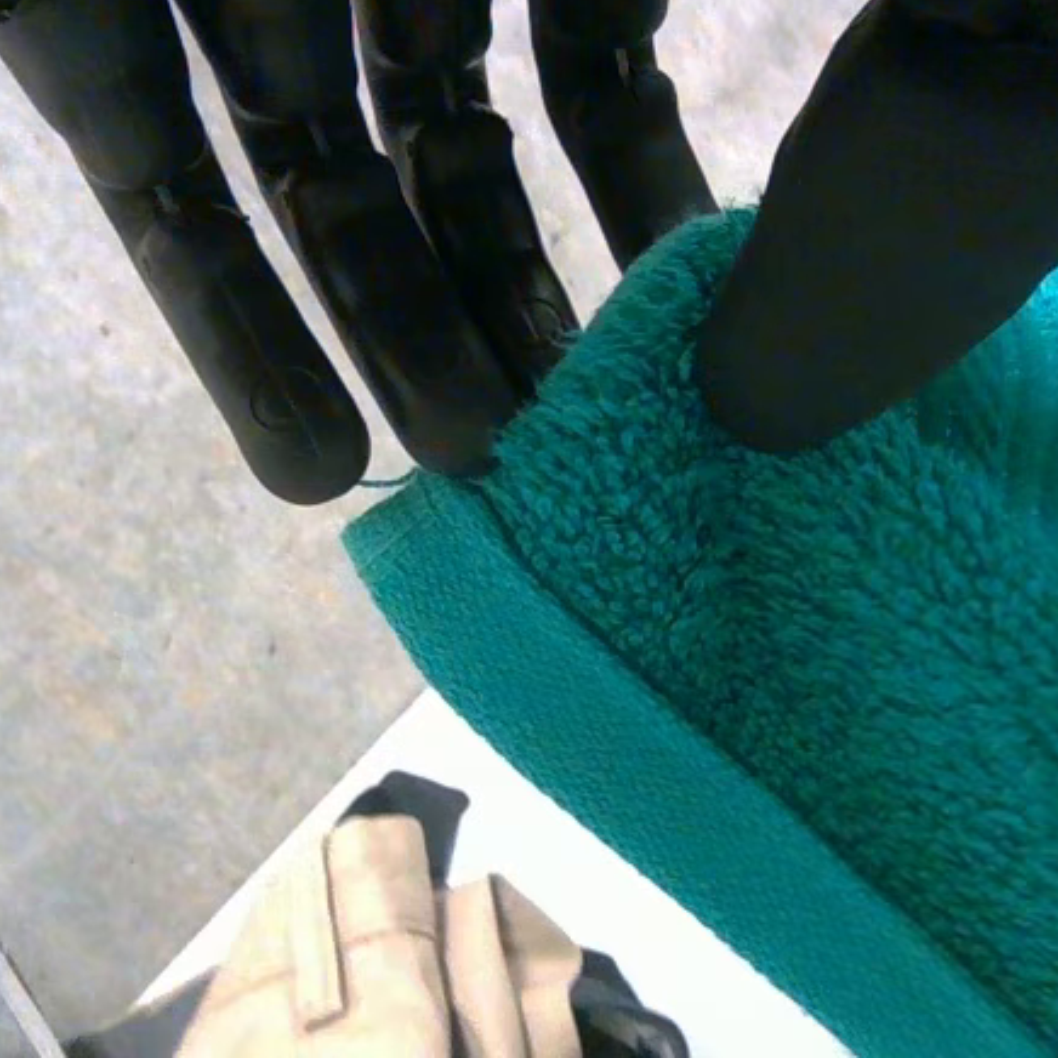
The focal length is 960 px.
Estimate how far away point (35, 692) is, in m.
0.58
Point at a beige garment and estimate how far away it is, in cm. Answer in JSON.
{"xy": [394, 962], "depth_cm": 26.6}
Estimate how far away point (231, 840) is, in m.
0.64
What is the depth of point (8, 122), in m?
0.56
